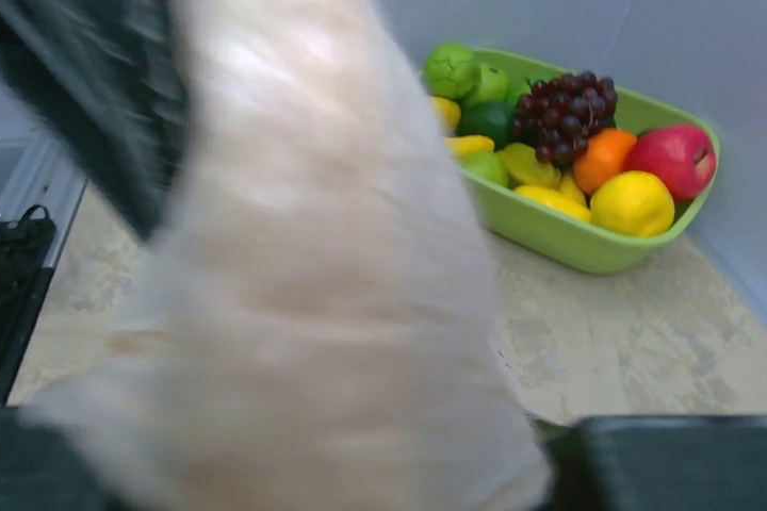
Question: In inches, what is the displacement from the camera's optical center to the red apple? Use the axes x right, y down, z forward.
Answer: (11.1, -4.0, 17.1)

